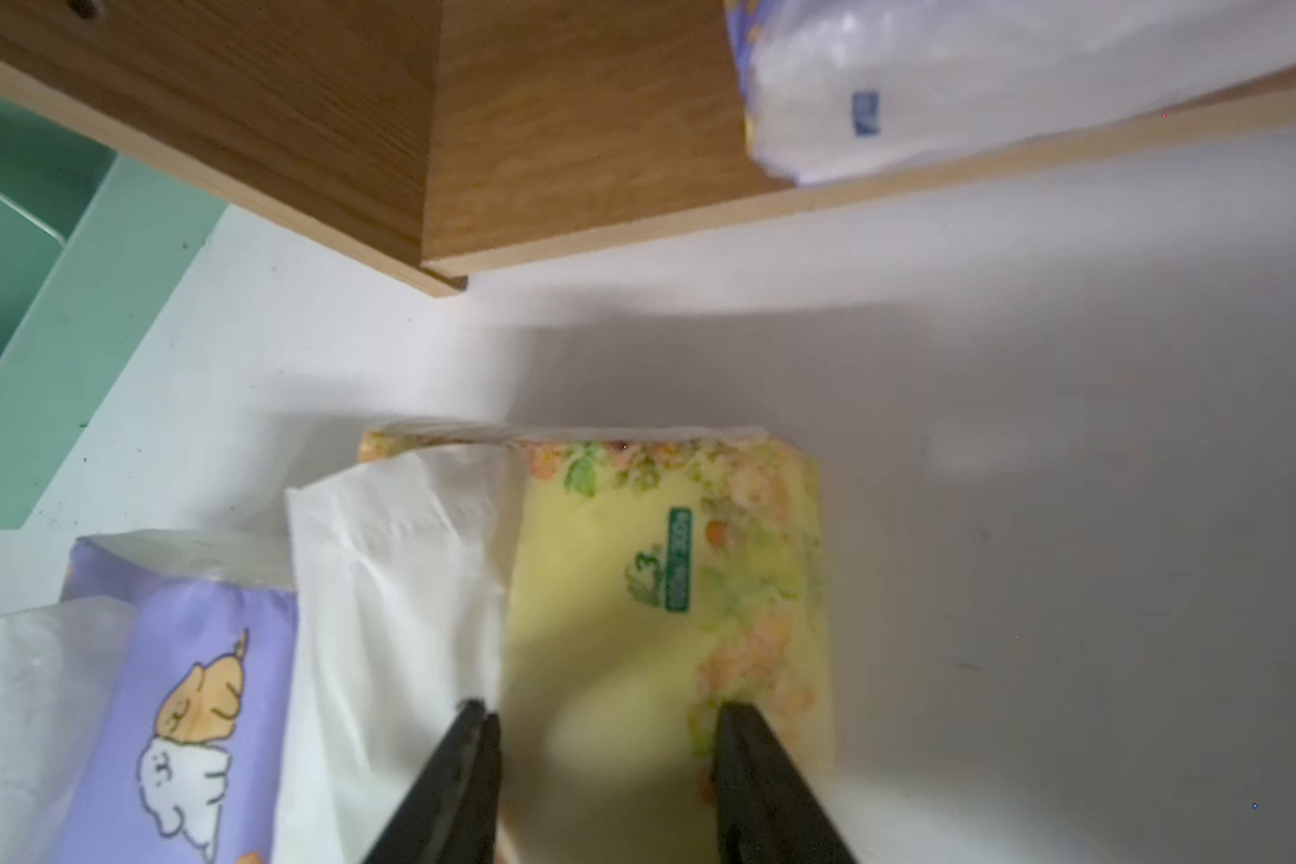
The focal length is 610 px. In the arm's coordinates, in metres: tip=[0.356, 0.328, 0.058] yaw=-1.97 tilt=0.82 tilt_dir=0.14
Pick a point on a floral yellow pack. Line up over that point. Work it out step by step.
Floral yellow pack: at (665, 619)
Where the gripper would land: (594, 741)
Gap right in the image ≈ 0.012 m
Gap up in the image ≈ 0.018 m
Image right, in the arm's axes = (cos(yaw), sin(yaw)) = (cos(-1.97), sin(-1.97)) = (-0.389, -0.921)
Image up, in the arm's axes = (-sin(yaw), cos(yaw)) = (0.921, -0.389)
Move = gap right * image right + gap up * image up = 0.012 * (-0.389, -0.921) + 0.018 * (0.921, -0.389) = (0.012, -0.018) m
Goal = tip + move = (0.356, 0.328) + (0.012, -0.018) = (0.368, 0.310) m
Distance to move = sqrt(0.012^2 + (-0.018)^2) = 0.022 m
Lined up to begin with (within 0.02 m)? 0.022 >= 0.02, so no
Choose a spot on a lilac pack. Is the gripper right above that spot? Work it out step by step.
Lilac pack: at (167, 828)
Where the gripper would land: (594, 741)
Gap right in the image ≈ -0.090 m
Gap up in the image ≈ -0.025 m
Image right, in the arm's axes = (cos(yaw), sin(yaw)) = (cos(-1.97), sin(-1.97)) = (-0.389, -0.921)
Image up, in the arm's axes = (-sin(yaw), cos(yaw)) = (0.921, -0.389)
Move = gap right * image right + gap up * image up = -0.090 * (-0.389, -0.921) + (-0.025) * (0.921, -0.389) = (0.012, 0.093) m
Goal = tip + move = (0.356, 0.328) + (0.012, 0.093) = (0.368, 0.421) m
Distance to move = sqrt(0.012^2 + 0.093^2) = 0.094 m
Lined up (within 0.02 m)? 0.094 >= 0.02, so no
